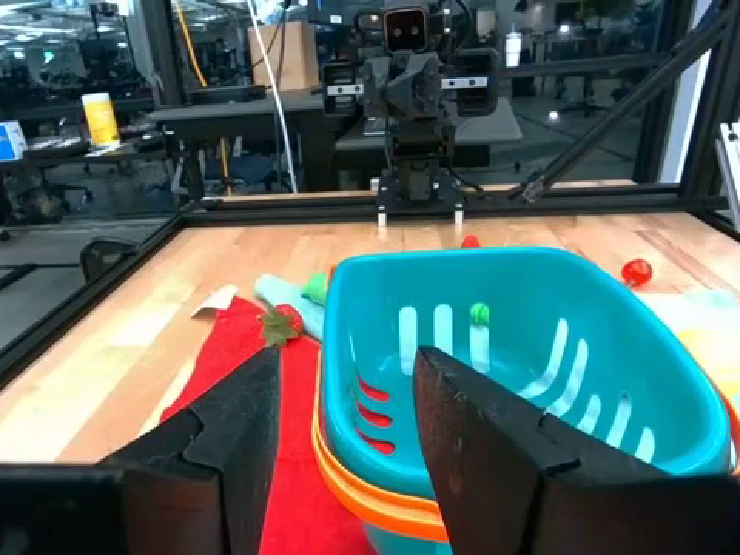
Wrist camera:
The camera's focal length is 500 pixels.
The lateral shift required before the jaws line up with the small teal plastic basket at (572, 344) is 15.9 cm to the right.
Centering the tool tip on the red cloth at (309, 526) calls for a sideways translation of 0.9 cm to the left.
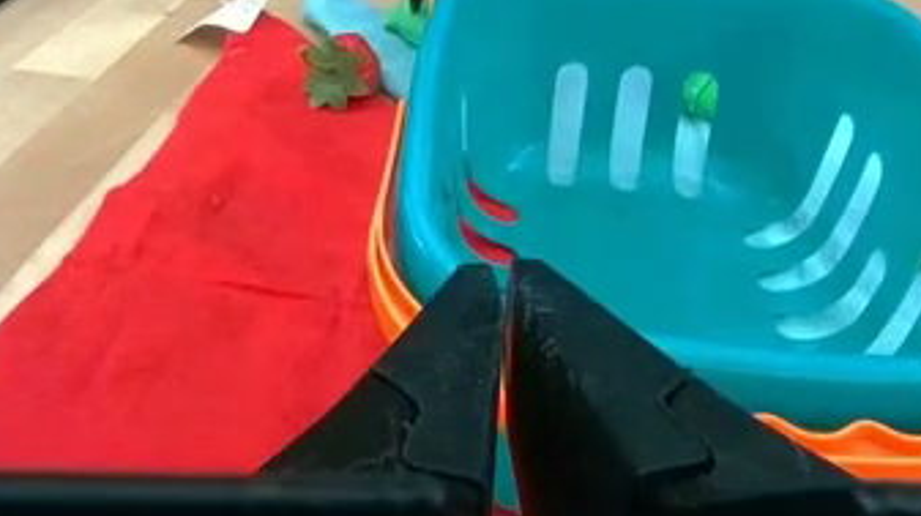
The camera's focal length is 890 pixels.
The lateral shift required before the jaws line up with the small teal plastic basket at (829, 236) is 13.7 cm to the right.
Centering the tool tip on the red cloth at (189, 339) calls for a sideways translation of 8.5 cm to the left.
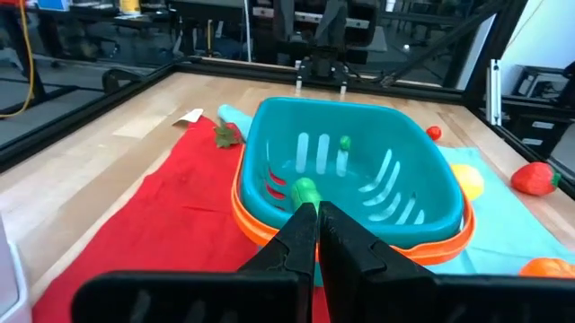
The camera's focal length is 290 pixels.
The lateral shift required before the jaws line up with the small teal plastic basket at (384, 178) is 9.9 cm to the right.
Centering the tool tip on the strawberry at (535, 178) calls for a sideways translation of 30.6 cm to the right.
